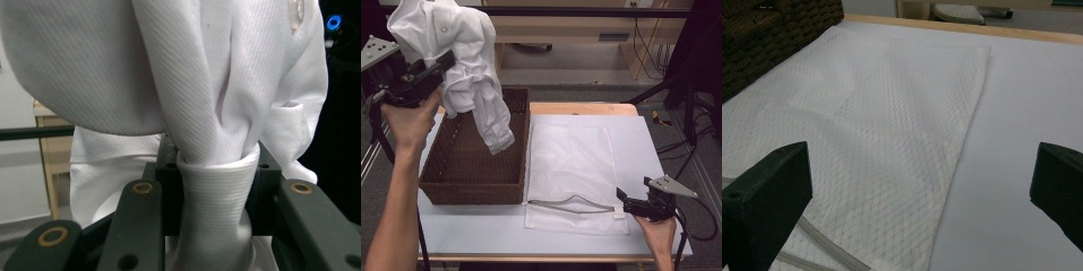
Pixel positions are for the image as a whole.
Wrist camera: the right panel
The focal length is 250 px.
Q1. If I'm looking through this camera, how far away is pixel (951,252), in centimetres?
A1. Estimated at 16.5 cm.

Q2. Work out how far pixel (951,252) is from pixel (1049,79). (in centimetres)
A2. Just about 24.0 cm.

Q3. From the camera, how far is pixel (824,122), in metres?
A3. Close to 0.261 m.

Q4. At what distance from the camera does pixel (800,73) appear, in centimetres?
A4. 33.6 cm from the camera.

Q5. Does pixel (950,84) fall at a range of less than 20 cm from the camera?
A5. no

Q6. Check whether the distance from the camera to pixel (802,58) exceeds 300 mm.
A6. yes

